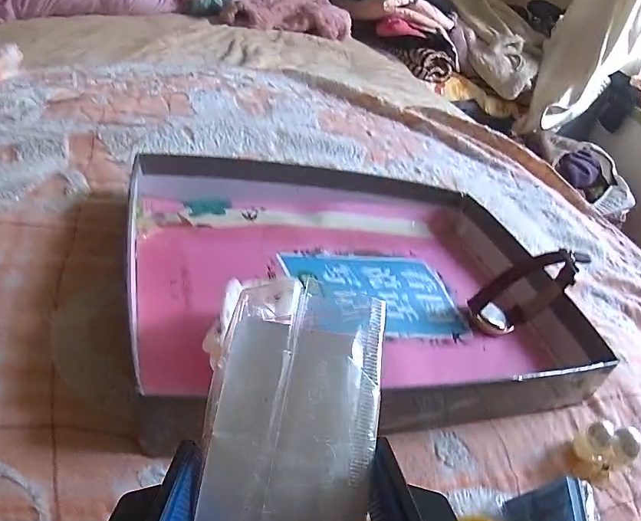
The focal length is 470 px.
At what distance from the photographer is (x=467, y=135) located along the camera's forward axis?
76.9 centimetres

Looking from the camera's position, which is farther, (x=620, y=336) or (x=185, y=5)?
(x=185, y=5)

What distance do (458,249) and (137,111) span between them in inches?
14.53

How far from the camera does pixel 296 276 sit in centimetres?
30.1

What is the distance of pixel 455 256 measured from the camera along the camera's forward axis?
403 mm

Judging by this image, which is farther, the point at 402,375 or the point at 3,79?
the point at 3,79

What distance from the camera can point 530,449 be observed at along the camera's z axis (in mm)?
244

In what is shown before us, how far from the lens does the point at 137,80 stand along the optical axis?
0.600 meters

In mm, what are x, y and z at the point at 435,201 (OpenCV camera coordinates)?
(108, -57, 434)

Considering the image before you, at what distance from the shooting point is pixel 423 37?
1579 millimetres

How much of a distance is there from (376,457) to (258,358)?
37 mm

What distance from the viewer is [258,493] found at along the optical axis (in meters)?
0.092

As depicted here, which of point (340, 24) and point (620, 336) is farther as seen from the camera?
point (340, 24)

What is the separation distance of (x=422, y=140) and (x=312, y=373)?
2.090ft

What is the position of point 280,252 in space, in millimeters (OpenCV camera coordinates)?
(-28, -6, 325)

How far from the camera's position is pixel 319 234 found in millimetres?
361

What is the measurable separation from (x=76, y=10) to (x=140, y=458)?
1.383m
